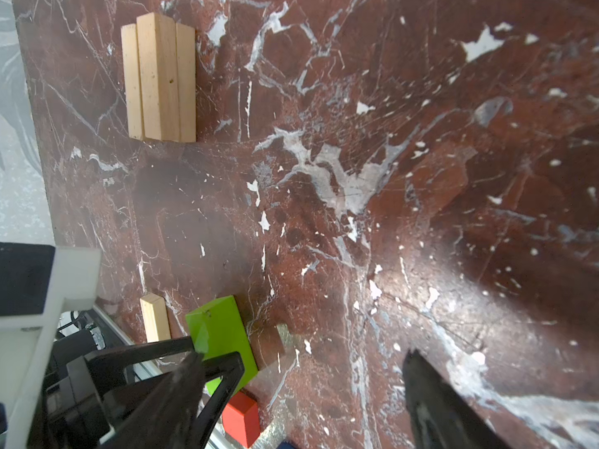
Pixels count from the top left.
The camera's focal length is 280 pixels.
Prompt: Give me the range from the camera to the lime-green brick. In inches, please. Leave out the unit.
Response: 8.4

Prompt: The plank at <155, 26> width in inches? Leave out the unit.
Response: 1.1

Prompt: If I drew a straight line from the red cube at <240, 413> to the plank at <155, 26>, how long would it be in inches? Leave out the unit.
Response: 10.6

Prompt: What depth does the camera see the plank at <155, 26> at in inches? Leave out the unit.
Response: 7.1

